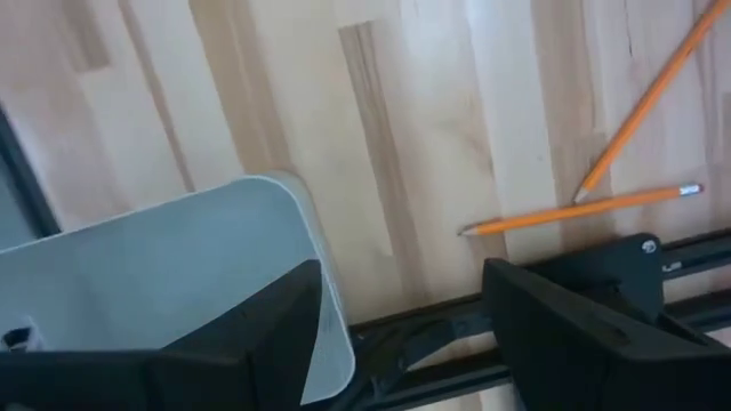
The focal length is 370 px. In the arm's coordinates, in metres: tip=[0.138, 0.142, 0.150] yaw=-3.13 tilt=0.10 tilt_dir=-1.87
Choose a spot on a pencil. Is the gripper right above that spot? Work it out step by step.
Pencil: at (653, 195)
Where the gripper would land: (376, 171)
Error right in the picture ≈ 0.219 m
Error up in the picture ≈ -0.020 m
Picture right, in the arm's axes = (cos(yaw), sin(yaw)) = (cos(-3.13), sin(-3.13)) = (-1.000, -0.012)
Picture up, in the arm's axes = (-sin(yaw), cos(yaw)) = (0.012, -1.000)
Move = error right · picture right + error up · picture up = 0.219 · (-1.000, -0.012) + (-0.020) · (0.012, -1.000) = (-0.219, 0.017) m
New position = tip + move = (0.138, 0.142) + (-0.219, 0.017) = (-0.081, 0.159) m
Length of the move = √((-0.219)² + 0.017²) = 0.220 m
Lined up (within 0.02 m)? 0.220 ≥ 0.02, so no
